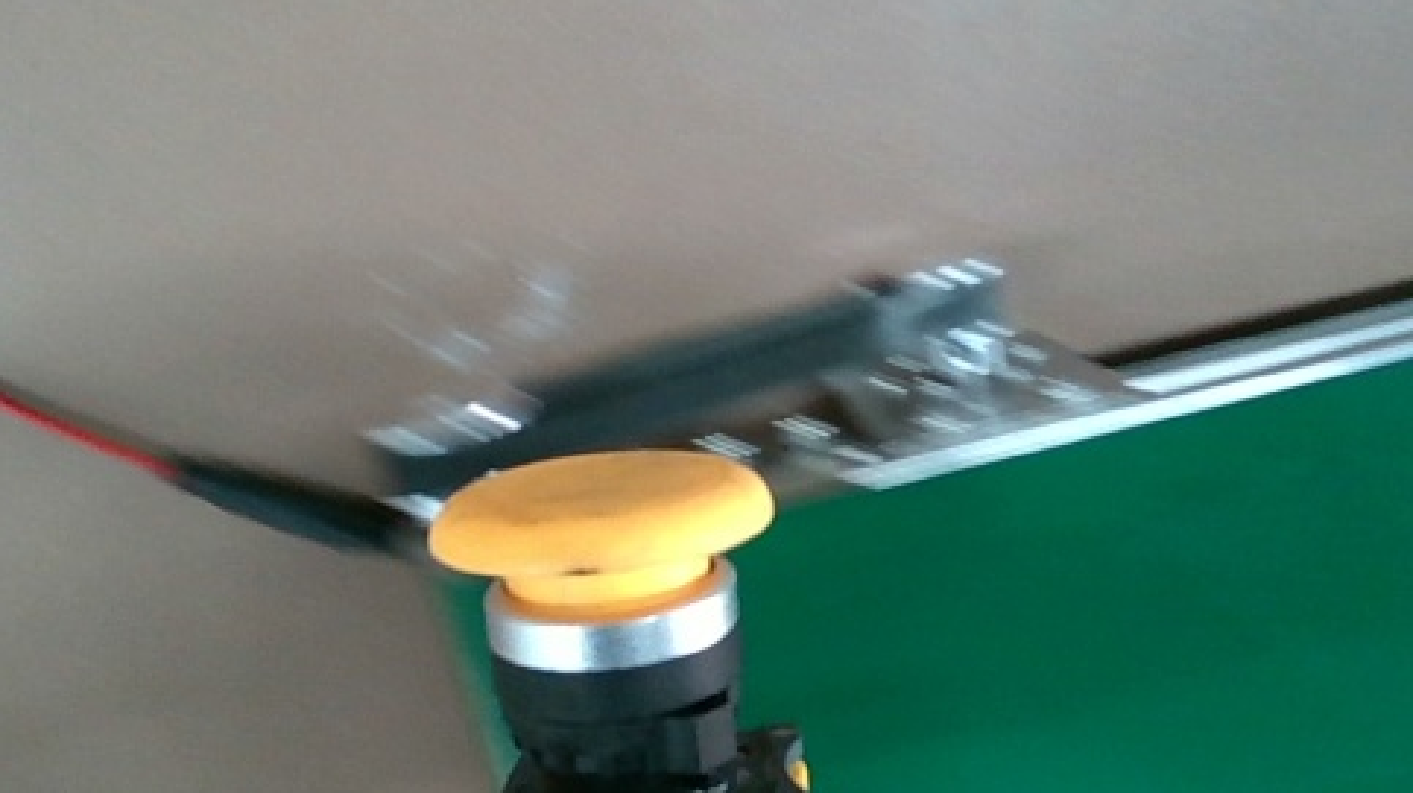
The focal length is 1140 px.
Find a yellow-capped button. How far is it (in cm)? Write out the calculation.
Location: (592, 534)
Endpoints: (431, 549), (772, 518)
Span in the image = √((772 - 431)² + (549 - 518)²) = 342 px
Actual span ≈ 3.8 cm
Distance from the camera = focal length · actual span / span in the image = 1140 · 3.8 / 342 = 12.7 cm
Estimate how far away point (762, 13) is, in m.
0.24
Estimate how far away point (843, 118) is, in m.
0.25
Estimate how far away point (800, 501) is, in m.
0.20
